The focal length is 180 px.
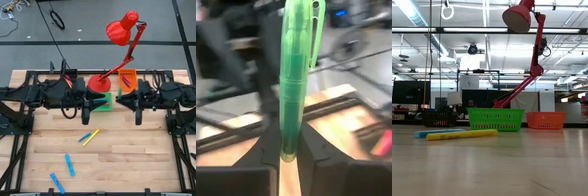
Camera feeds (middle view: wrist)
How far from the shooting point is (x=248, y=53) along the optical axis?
0.20m

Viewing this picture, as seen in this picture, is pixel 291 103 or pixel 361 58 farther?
pixel 361 58

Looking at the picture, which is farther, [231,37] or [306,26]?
[231,37]

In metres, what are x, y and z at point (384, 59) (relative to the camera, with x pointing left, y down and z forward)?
(-1.495, -0.643, 3.194)

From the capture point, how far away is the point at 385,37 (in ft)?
13.41

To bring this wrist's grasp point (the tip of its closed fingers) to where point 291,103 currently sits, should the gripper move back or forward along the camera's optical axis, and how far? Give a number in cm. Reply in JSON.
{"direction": "back", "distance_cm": 2.2}

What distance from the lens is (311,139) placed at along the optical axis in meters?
0.08

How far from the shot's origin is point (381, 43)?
380.2 cm

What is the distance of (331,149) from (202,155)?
754 millimetres

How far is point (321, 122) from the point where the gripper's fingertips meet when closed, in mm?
654

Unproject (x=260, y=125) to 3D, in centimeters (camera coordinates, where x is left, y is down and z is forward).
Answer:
(14.9, 12.1, 76.1)

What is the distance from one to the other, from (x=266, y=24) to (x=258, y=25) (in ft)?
0.08

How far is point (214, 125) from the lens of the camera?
0.64 m

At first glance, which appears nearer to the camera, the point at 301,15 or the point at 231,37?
the point at 301,15

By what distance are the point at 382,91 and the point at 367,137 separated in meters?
2.00

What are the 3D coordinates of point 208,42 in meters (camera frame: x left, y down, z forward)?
(0.078, -0.051, 0.151)

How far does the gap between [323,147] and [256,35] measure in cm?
16.2

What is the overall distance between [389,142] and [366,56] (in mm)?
3102

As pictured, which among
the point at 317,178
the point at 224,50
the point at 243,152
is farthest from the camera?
the point at 243,152

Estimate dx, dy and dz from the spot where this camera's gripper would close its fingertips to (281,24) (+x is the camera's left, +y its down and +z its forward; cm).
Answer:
(0.7, -9.2, 6.5)

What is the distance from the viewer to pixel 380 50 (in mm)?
3521

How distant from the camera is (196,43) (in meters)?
0.16

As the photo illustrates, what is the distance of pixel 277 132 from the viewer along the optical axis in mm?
87

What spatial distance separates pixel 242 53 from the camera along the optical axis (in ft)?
0.66

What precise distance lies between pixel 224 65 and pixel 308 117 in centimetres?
64.1

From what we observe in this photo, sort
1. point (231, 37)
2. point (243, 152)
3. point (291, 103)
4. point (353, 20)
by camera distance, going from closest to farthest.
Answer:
point (291, 103) < point (231, 37) < point (243, 152) < point (353, 20)

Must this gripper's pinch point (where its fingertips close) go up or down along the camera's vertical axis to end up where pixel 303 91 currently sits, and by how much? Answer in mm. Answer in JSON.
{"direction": "up", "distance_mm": 22}
